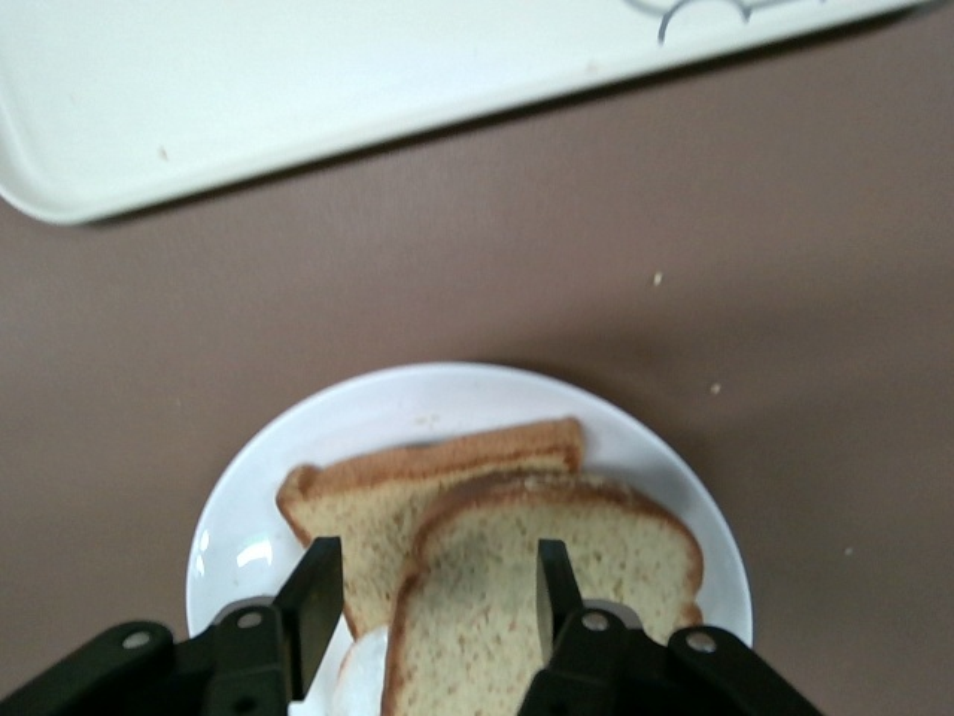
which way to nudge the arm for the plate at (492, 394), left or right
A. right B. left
A
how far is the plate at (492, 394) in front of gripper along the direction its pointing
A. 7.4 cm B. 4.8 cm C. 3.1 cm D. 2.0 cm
B
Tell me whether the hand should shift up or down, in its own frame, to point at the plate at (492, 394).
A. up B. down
A
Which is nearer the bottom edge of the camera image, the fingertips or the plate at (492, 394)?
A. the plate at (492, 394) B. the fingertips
B
